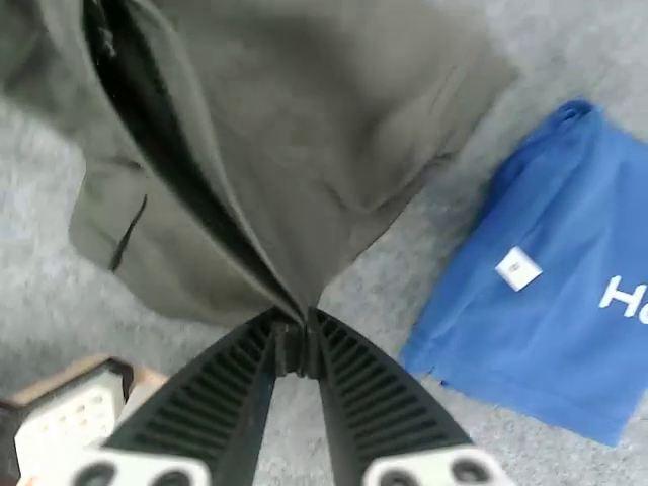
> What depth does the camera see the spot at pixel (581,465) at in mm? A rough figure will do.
308 mm.
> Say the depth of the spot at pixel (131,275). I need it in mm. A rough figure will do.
231 mm.
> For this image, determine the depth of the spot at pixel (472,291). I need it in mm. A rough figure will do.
227 mm.
